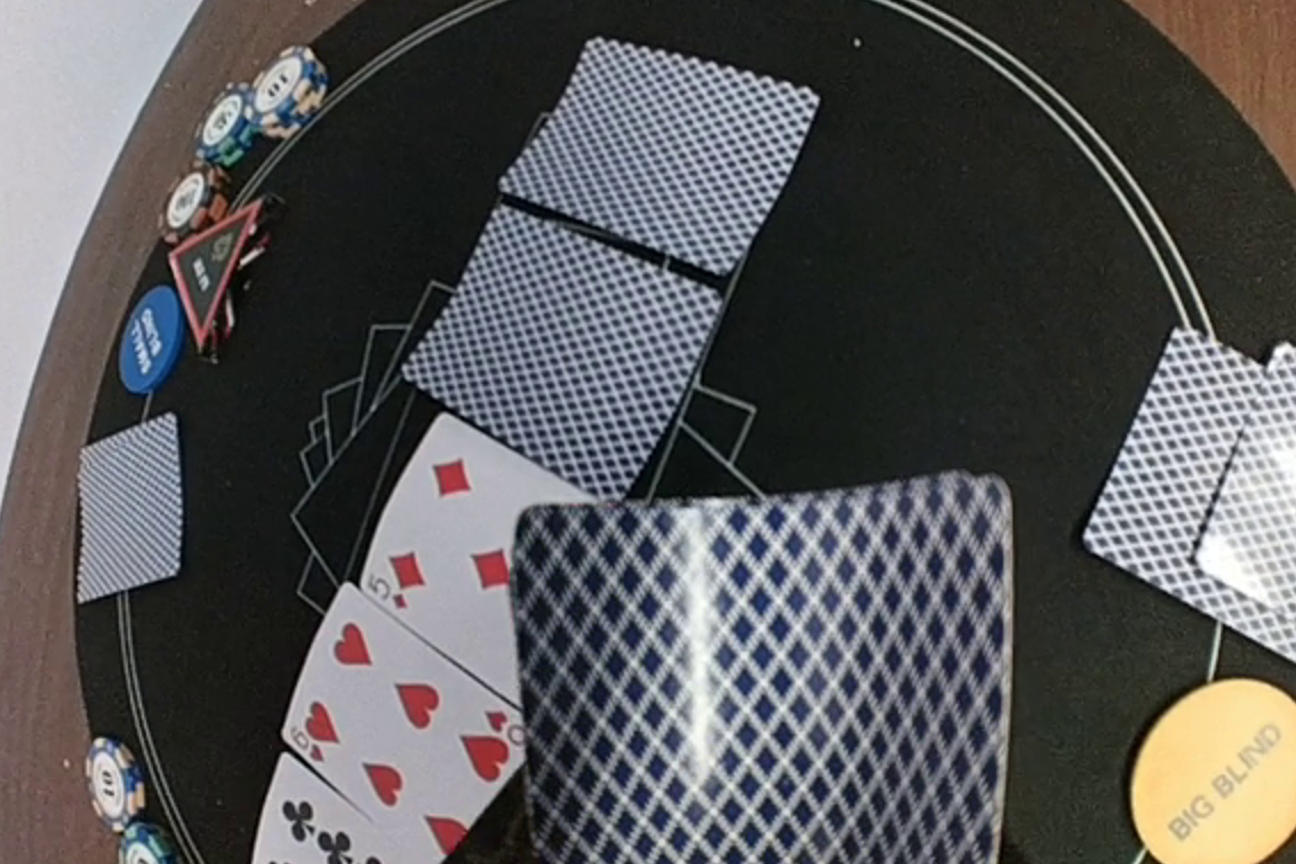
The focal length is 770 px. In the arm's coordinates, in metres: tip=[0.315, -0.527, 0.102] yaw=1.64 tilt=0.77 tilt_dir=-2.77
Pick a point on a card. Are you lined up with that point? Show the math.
Card: at (440, 556)
Going straight down, the gripper lands at: (739, 796)
Gap right in the image ≈ -0.109 m
Gap up in the image ≈ 0.039 m
Image right, in the arm's axes = (cos(yaw), sin(yaw)) = (cos(1.64), sin(1.64)) = (-0.069, 0.998)
Image up, in the arm's axes = (-sin(yaw), cos(yaw)) = (-0.998, -0.069)
Move = gap right × image right + gap up × image up = -0.109 × (-0.069, 0.998) + 0.039 × (-0.998, -0.069) = (-0.031, -0.111) m
Target = tip + move = (0.315, -0.527) + (-0.031, -0.111) = (0.284, -0.638) m
Distance to move = √((-0.031)² + (-0.111)²) = 0.115 m
Lined up (within 0.02 m)? 0.115 ≥ 0.02, so no
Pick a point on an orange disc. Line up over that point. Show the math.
Orange disc: at (1226, 769)
Going straight down, the gripper lands at: (739, 796)
Gap right in the image ≈ 0.094 m
Gap up in the image ≈ -0.018 m, after correcting for the viewing angle (in raw pixels, the point is above the landing spot)
Image right, in the arm's axes = (cos(yaw), sin(yaw)) = (cos(1.64), sin(1.64)) = (-0.069, 0.998)
Image up, in the arm's axes = (-sin(yaw), cos(yaw)) = (-0.998, -0.069)
Move = gap right × image right + gap up × image up = 0.094 × (-0.069, 0.998) + (-0.018) × (-0.998, -0.069) = (0.011, 0.095) m
Target = tip + move = (0.315, -0.527) + (0.011, 0.095) = (0.326, -0.432) m
Distance to move = √(0.011² + 0.095²) = 0.096 m
Lined up before moving (within 0.02 m)? 0.096 ≥ 0.02, so no
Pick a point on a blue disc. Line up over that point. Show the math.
Blue disc: at (149, 350)
Going straight down, the gripper lands at: (739, 796)
Gap right in the image ≈ -0.282 m
Gap up in the image ≈ 0.118 m
Image right, in the arm's axes = (cos(yaw), sin(yaw)) = (cos(1.64), sin(1.64)) = (-0.069, 0.998)
Image up, in the arm's axes = (-sin(yaw), cos(yaw)) = (-0.998, -0.069)
Move = gap right × image right + gap up × image up = -0.282 × (-0.069, 0.998) + 0.118 × (-0.998, -0.069) = (-0.098, -0.290) m
Target = tip + move = (0.315, -0.527) + (-0.098, -0.290) = (0.217, -0.817) m
Distance to move = √((-0.098)² + (-0.290)²) = 0.306 m
Lined up before moving (within 0.02 m)? 0.306 ≥ 0.02, so no
